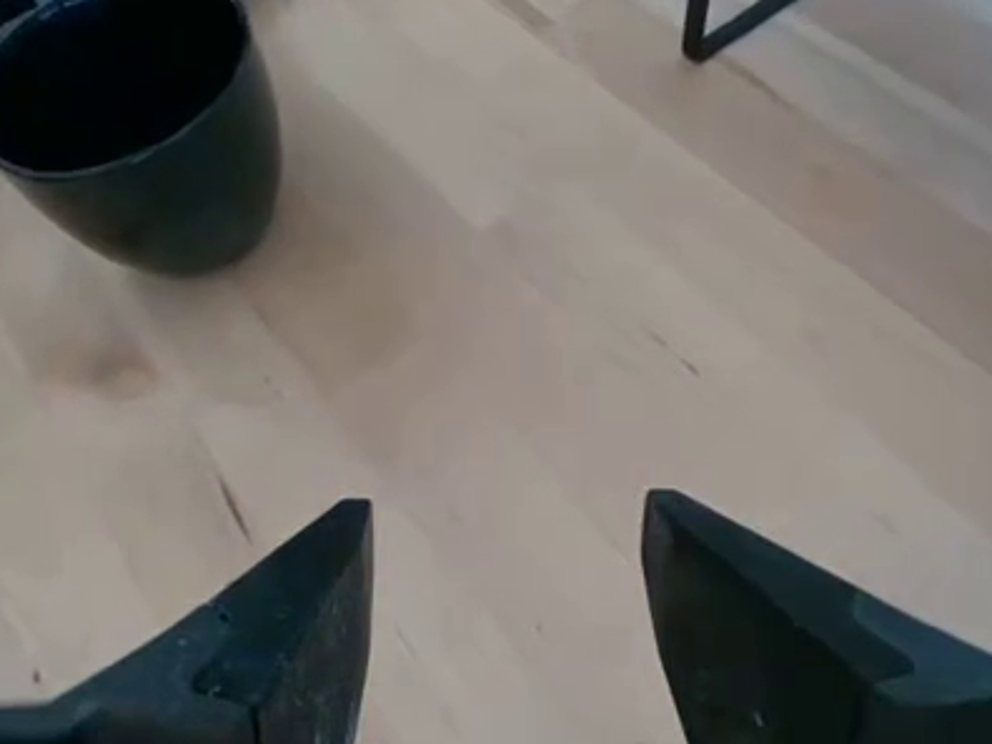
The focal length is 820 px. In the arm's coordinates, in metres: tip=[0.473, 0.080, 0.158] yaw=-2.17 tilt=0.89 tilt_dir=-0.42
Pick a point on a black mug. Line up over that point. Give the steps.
Black mug: at (129, 126)
Going straight down, the gripper lands at: (585, 711)
Error right in the image ≈ -0.172 m
Error up in the image ≈ 0.237 m
Image right, in the arm's axes = (cos(yaw), sin(yaw)) = (cos(-2.17), sin(-2.17)) = (-0.564, -0.826)
Image up, in the arm's axes = (-sin(yaw), cos(yaw)) = (0.826, -0.564)
Move = error right × image right + error up × image up = -0.172 × (-0.564, -0.826) + 0.237 × (0.826, -0.564) = (0.293, 0.008) m
Target = tip + move = (0.473, 0.080) + (0.293, 0.008) = (0.766, 0.088) m
Distance to move = √(0.293² + 0.008²) = 0.293 m
Lined up before the move (within 0.02 m)? 0.293 ≥ 0.02, so no
